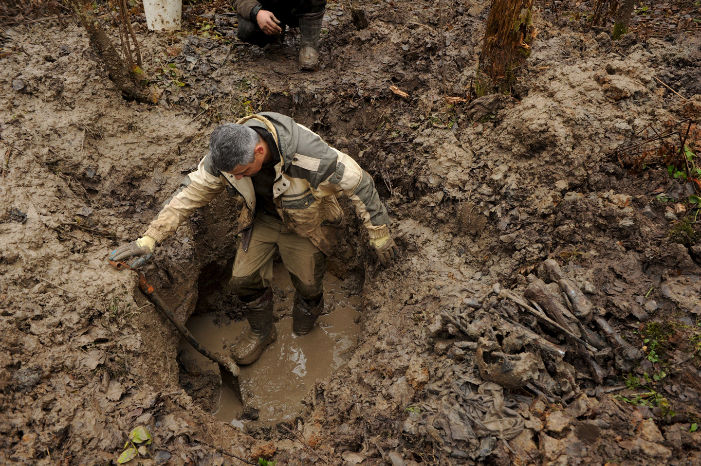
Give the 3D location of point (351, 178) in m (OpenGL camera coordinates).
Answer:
(0.01, 0.41, -2.92)

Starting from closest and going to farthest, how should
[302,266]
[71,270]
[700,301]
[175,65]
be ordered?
[700,301] → [71,270] → [302,266] → [175,65]

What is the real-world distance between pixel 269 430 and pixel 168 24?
15.1ft

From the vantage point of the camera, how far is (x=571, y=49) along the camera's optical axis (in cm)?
365

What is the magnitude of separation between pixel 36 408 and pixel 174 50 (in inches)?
149

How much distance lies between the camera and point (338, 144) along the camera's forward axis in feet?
14.3

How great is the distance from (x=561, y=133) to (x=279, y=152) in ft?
7.39

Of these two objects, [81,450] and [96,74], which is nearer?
[81,450]

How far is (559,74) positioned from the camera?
342 cm

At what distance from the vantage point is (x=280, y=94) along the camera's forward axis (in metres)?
4.34

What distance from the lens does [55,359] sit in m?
2.43

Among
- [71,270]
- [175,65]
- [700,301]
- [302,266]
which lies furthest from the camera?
[175,65]

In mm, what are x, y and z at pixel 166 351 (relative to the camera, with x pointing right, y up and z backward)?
(-1508, -977, -3166)

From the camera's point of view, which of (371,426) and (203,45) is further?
(203,45)

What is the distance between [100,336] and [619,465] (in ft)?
10.3

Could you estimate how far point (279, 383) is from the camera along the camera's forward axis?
3.91 meters

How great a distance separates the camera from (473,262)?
3234 millimetres

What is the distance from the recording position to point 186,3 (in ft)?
16.8

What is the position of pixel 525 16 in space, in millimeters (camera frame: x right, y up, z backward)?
(1515, 1868, -3330)

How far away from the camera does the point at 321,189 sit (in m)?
3.08

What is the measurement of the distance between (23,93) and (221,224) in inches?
82.4

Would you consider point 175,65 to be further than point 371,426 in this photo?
Yes

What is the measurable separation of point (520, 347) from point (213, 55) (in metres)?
4.37
